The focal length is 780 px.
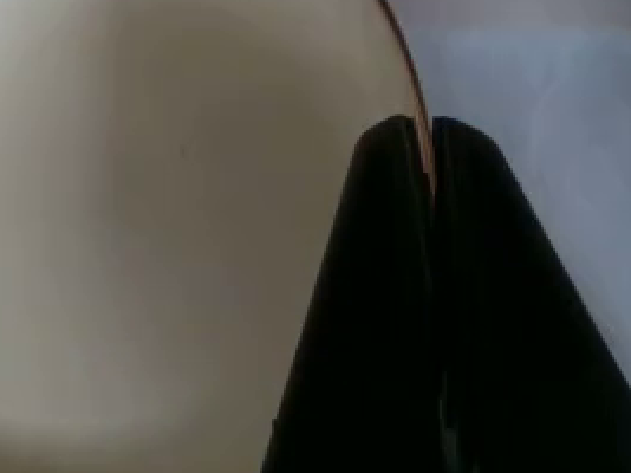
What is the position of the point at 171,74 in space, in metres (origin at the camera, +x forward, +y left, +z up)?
(0.191, 0.036, 0.040)

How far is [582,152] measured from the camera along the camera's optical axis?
65.6 centimetres

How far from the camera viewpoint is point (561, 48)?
651mm

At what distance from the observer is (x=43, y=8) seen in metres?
0.198

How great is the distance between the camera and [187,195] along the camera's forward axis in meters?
0.193

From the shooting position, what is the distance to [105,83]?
0.648ft

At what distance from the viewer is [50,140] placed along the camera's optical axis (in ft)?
0.655

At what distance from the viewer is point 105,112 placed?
0.198 m

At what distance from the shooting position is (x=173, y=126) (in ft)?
0.632

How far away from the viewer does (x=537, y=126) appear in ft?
2.174
